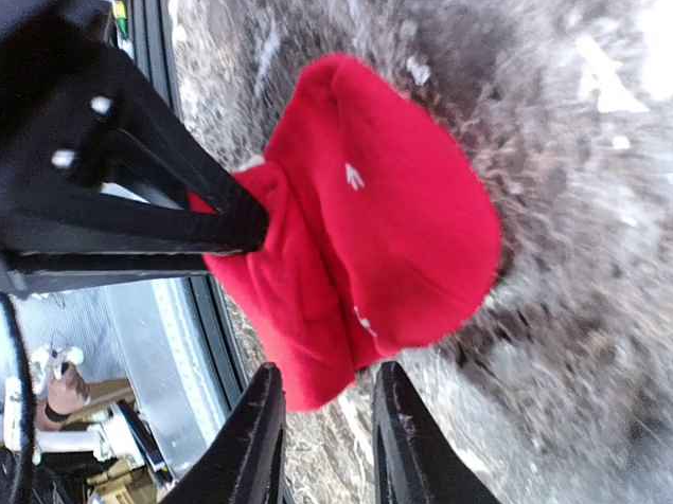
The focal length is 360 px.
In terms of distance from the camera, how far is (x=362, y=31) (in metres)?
0.089

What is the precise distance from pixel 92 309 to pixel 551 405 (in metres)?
0.902

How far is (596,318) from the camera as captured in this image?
0.064 metres

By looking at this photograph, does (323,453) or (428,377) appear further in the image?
(323,453)

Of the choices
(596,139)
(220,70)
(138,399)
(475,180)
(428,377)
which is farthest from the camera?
(138,399)

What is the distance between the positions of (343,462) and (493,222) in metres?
0.123

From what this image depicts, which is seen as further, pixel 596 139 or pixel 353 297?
pixel 353 297

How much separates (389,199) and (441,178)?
14 mm

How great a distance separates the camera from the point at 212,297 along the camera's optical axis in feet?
0.651

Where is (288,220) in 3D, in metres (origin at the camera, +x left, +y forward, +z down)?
(0.015, 0.110, -0.010)

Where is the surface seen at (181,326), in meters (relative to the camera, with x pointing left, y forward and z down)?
(0.110, 0.239, 0.053)

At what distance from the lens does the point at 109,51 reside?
0.271 feet

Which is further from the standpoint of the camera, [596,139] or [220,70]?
[220,70]

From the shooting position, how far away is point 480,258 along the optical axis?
0.253 ft

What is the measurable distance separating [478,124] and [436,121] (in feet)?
0.036

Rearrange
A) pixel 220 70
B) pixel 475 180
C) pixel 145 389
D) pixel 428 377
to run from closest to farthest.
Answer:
pixel 475 180 < pixel 428 377 < pixel 220 70 < pixel 145 389

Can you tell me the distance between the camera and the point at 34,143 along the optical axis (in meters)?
0.060

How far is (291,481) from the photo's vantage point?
184 mm

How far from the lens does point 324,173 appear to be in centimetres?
10.2

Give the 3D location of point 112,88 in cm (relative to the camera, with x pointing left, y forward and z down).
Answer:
(6.3, 8.2, -4.6)

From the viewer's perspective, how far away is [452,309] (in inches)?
3.20

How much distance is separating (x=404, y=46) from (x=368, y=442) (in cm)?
13.4

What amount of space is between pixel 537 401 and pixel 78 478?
3.006 m
